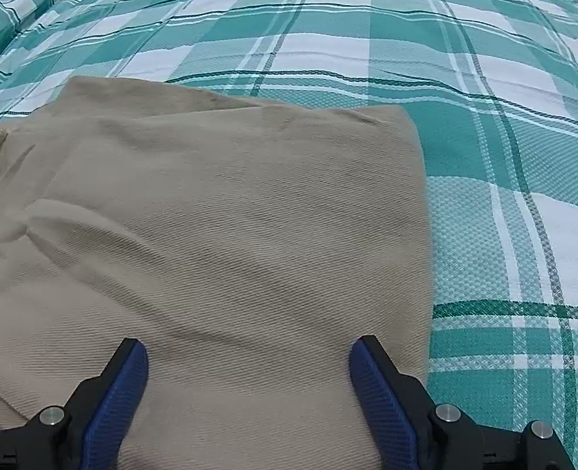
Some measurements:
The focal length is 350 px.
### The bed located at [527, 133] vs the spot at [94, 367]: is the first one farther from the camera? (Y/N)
Y.

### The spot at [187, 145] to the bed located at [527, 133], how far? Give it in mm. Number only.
212

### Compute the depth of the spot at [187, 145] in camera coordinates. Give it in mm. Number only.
169

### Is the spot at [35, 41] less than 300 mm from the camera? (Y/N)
N.

